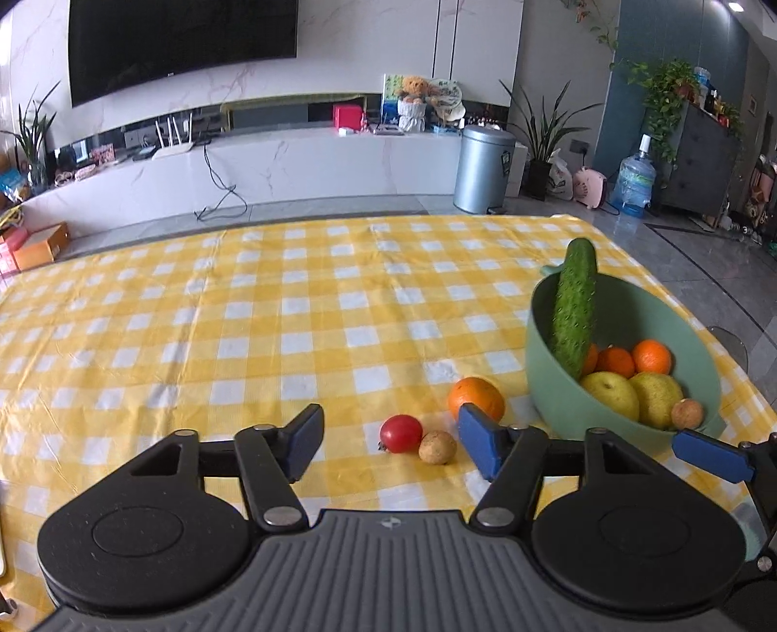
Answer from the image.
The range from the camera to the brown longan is 24 centimetres.
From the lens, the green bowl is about 24 centimetres away.
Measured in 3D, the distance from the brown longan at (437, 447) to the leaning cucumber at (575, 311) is 15 centimetres.
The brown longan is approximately 3 centimetres in width.
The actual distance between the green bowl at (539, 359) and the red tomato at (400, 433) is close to 11 centimetres.
